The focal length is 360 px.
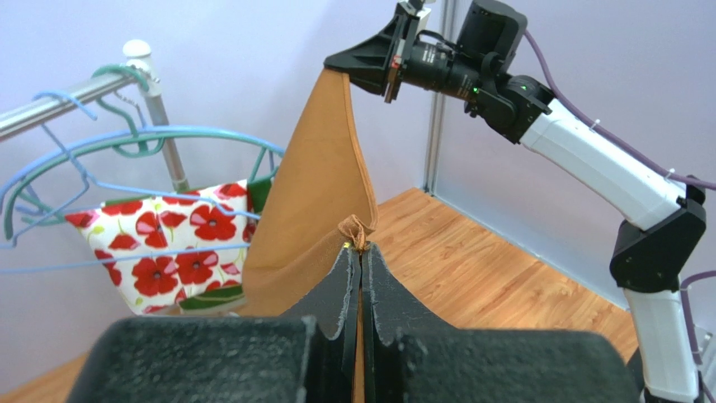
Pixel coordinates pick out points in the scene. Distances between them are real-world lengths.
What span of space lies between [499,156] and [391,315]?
98.0cm

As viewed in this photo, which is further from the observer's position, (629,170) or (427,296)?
(427,296)

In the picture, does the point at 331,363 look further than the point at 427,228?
No

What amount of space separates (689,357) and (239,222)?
63.4cm

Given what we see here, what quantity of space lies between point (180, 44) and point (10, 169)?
304mm

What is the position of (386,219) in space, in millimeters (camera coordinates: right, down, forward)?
(69, 42, 1058)

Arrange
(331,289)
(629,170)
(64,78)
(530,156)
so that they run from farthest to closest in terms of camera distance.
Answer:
(530,156) → (64,78) → (629,170) → (331,289)

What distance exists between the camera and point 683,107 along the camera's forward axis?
637mm

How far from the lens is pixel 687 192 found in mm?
412

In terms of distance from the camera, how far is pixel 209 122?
668mm

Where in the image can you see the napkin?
(324, 193)

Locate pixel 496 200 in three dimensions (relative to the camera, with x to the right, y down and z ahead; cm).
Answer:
(38.1, -1.4, 103.5)

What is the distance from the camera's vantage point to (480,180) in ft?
3.46

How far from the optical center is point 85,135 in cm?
55.6

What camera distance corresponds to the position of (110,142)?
43.9 centimetres

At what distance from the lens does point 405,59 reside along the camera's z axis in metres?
0.44

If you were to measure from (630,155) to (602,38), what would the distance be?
40.9 cm

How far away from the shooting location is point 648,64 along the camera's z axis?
0.65 m
